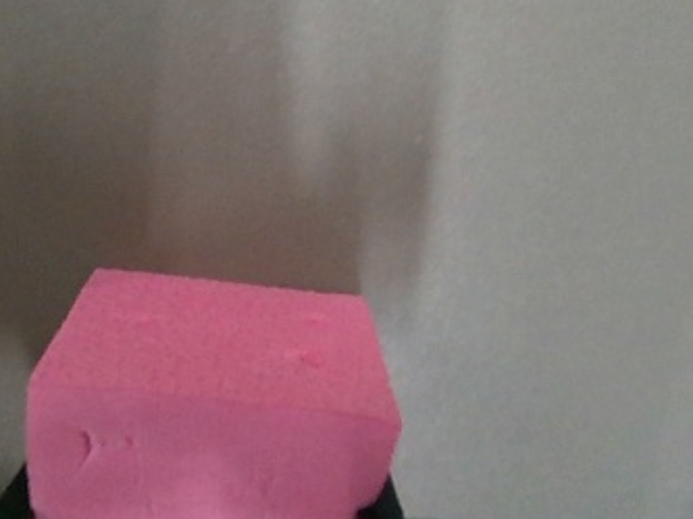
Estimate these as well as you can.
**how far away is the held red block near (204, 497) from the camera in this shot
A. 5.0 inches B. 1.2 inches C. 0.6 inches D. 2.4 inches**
A.

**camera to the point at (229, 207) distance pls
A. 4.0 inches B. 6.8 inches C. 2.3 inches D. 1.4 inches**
B.

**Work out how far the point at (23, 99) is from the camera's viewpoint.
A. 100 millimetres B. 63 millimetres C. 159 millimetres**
C.

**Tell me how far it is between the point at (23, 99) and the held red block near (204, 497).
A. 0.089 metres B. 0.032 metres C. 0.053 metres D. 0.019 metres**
A.

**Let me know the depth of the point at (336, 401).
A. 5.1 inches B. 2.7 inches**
A.

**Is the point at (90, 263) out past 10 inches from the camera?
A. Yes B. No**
B.

